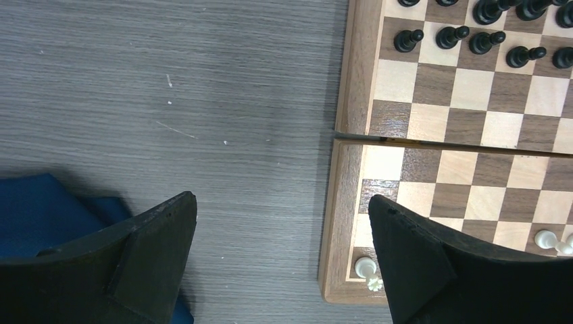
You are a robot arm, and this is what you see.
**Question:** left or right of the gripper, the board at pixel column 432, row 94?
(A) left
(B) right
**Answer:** B

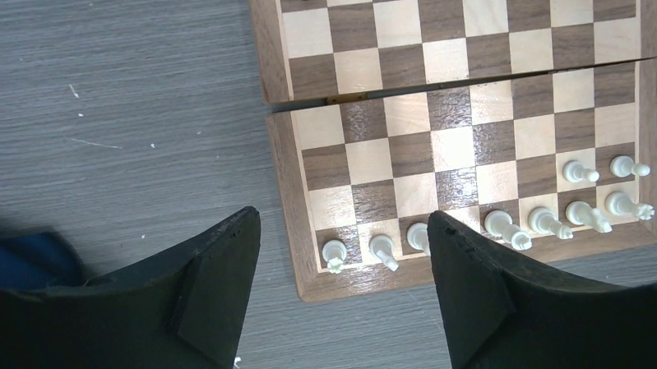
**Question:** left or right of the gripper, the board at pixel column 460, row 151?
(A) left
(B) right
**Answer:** B

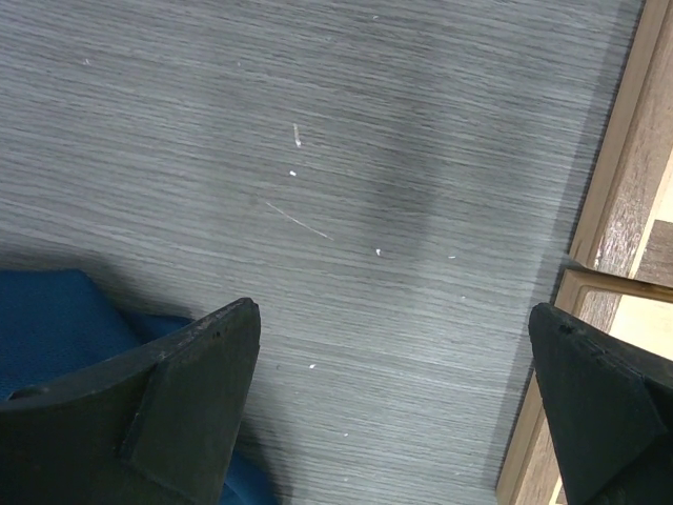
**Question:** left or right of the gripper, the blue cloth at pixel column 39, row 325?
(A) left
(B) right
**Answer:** A

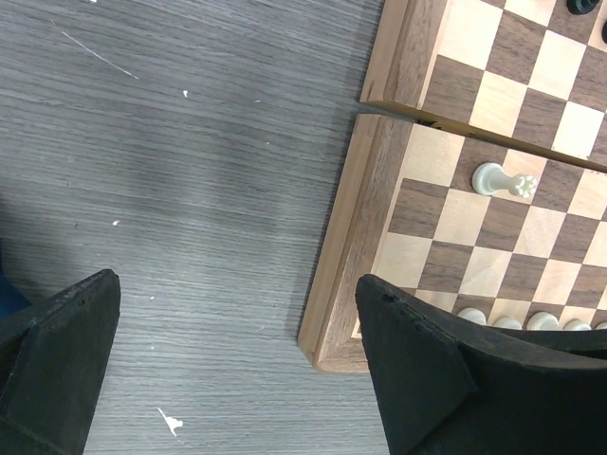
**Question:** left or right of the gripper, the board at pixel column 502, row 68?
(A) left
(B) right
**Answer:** B

